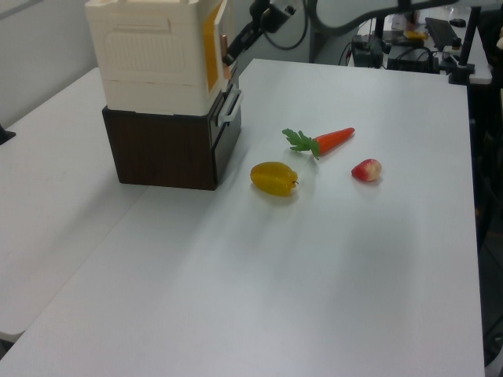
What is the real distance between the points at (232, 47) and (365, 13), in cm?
30.8
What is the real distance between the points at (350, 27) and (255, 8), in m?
0.223
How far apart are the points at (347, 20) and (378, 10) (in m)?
0.053
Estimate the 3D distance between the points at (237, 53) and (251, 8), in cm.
9.4
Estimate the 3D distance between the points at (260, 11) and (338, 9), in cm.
19.9
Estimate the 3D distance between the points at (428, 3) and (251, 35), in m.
0.351
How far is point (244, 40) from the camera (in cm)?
97.7
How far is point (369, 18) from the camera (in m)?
0.829
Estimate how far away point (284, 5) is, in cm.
93.3
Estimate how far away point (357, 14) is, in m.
0.822
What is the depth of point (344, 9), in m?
0.817
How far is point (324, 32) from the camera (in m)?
0.866
